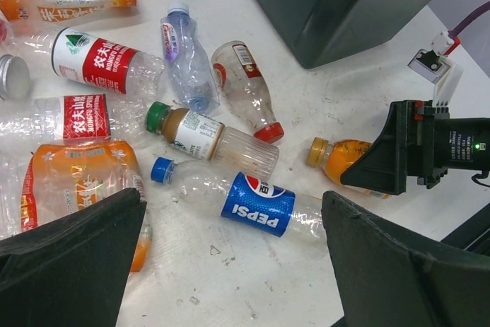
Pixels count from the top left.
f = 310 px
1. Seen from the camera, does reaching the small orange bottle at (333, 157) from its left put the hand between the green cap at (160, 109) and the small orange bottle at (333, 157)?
Yes.
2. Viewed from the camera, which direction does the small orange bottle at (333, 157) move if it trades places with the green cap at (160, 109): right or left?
Left.
